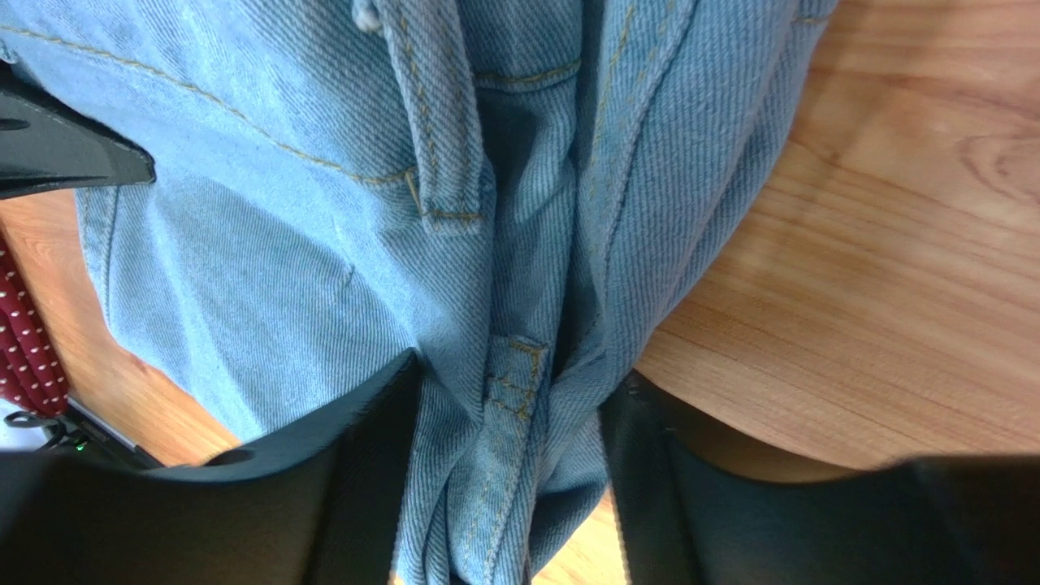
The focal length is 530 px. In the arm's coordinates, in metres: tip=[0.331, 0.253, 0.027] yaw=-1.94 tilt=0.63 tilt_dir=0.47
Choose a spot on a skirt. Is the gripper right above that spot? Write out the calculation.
Skirt: pixel (305, 244)
Going straight down, the gripper lands at: (511, 350)
Error right in the picture: about -0.064 m
Error up in the picture: about 0.024 m
Picture right, in the arm's axes = (cos(yaw), sin(yaw)) = (cos(-1.94), sin(-1.94)) = (-0.361, -0.933)
Picture up, in the arm's axes = (-sin(yaw), cos(yaw)) = (0.933, -0.361)
Move = error right * picture right + error up * picture up = -0.064 * (-0.361, -0.933) + 0.024 * (0.933, -0.361) = (0.045, 0.051) m
Target = tip + move = (0.331, 0.253) + (0.045, 0.051) = (0.376, 0.304) m
Length of the move = sqrt(0.045^2 + 0.051^2) = 0.068 m
Lined up (within 0.02 m)? 0.068 >= 0.02, so no
